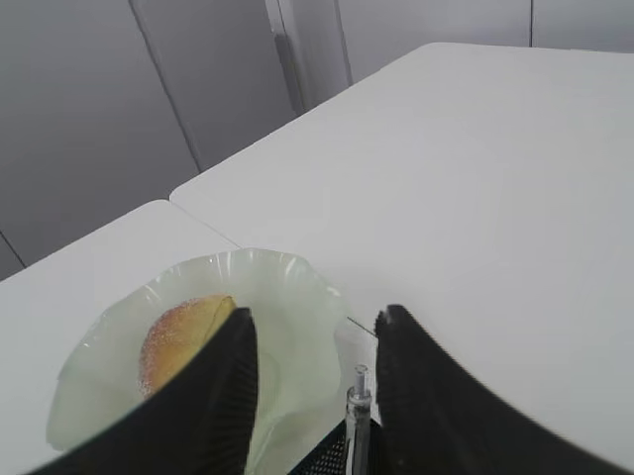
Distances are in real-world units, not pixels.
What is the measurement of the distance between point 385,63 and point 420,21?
0.504 feet

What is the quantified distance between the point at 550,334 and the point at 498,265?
3.36 inches

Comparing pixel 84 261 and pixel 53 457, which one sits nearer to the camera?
pixel 53 457

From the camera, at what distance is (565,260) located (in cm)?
42.6

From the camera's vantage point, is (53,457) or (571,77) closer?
(53,457)

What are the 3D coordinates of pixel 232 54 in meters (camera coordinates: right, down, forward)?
(-0.213, -0.403, 1.201)

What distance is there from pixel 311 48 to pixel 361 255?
1.005 meters

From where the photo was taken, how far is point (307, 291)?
41.5 cm

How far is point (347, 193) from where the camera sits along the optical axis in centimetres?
60.4

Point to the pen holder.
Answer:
[333,460]

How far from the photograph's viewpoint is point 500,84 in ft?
2.470

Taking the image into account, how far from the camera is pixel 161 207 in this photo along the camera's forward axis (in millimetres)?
692

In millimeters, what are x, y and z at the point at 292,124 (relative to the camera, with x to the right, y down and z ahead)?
(-45, -162, 837)

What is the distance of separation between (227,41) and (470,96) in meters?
0.672

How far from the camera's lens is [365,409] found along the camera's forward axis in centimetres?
22.3

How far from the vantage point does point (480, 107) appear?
0.709 meters

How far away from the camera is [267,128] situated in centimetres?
134.8

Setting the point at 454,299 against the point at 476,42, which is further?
the point at 476,42
